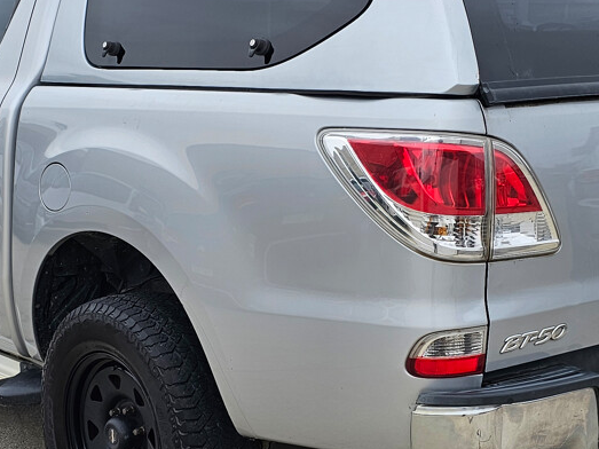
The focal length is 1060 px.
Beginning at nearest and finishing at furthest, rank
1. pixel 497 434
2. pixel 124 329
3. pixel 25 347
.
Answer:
pixel 497 434 < pixel 124 329 < pixel 25 347

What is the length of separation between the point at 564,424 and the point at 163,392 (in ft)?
3.39

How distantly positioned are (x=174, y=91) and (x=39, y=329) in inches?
40.4

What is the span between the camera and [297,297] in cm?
257

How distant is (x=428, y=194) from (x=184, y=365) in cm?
87

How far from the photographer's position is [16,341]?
11.7 ft

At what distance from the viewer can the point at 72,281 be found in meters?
3.46

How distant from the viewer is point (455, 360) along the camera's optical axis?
7.92 feet

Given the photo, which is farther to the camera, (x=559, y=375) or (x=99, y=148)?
(x=99, y=148)

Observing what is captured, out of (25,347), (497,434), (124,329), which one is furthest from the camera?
(25,347)

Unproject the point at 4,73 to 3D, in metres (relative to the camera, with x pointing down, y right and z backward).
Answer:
(-0.51, -0.99, -3.54)

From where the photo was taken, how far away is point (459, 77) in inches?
94.5

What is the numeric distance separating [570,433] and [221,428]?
0.92m

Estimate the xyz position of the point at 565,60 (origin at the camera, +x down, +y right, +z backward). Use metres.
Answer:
(-0.40, 0.65, -2.65)

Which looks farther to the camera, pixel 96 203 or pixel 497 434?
pixel 96 203

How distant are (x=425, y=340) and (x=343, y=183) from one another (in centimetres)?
40

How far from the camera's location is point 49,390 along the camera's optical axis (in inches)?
128

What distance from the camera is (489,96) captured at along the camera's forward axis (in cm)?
241

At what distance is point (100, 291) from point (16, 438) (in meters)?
1.00

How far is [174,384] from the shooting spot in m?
2.81

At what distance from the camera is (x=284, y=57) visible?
2710 mm

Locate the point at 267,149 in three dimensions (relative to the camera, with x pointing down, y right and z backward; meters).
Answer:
(-0.18, -0.08, -2.60)

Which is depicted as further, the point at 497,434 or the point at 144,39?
the point at 144,39
